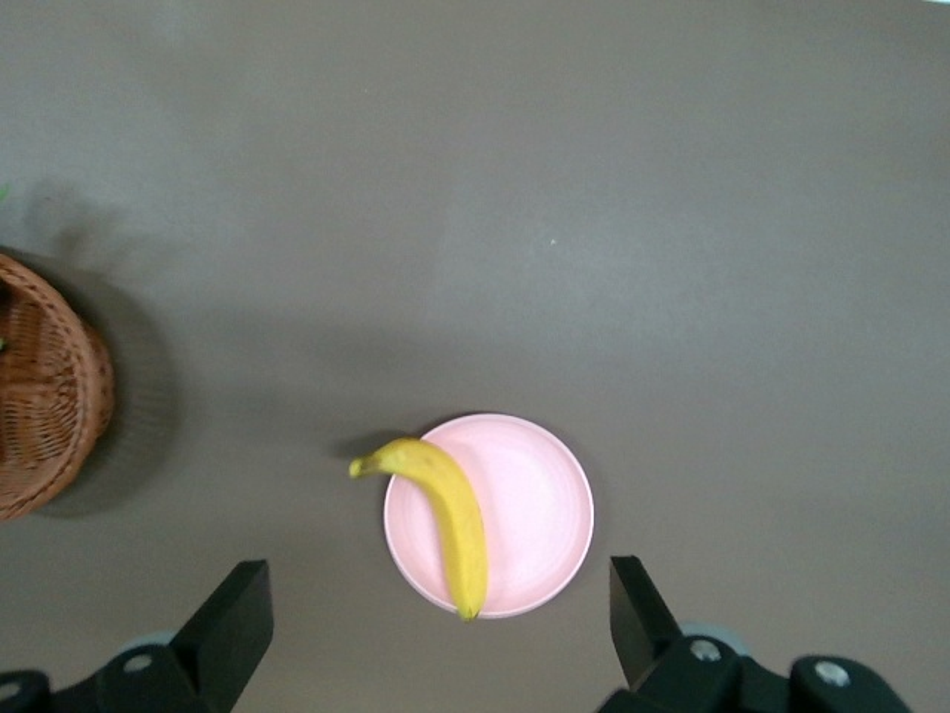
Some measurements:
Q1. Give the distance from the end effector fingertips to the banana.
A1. It measures 35.2cm.

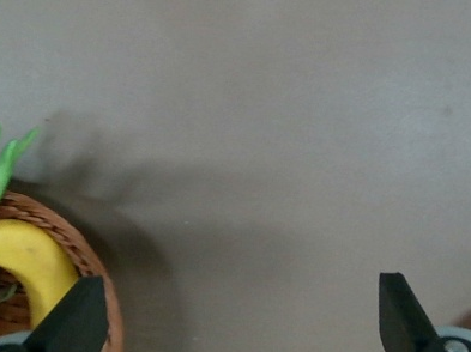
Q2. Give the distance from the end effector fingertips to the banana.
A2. It measures 26.5cm.

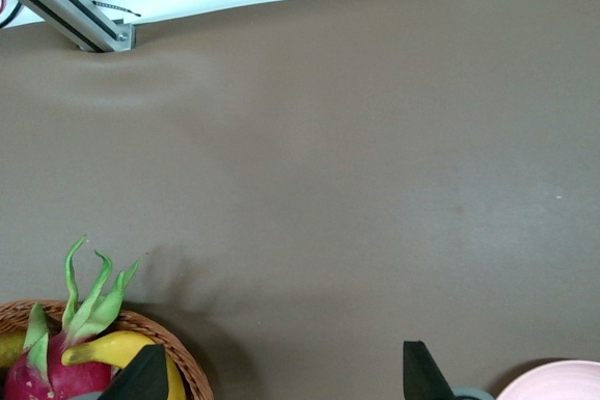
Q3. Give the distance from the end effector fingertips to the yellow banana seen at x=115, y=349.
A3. It measures 30.3cm.

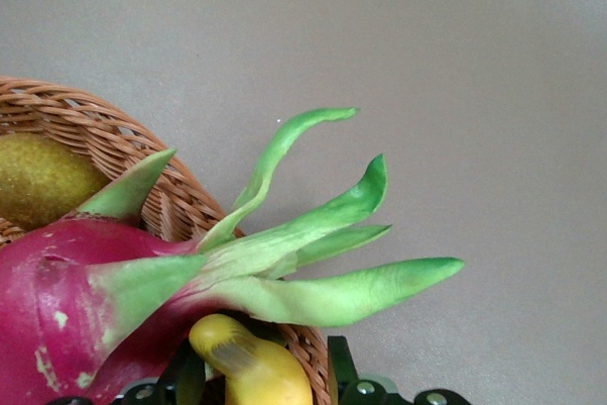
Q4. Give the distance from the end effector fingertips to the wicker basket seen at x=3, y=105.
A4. It measures 21.2cm.

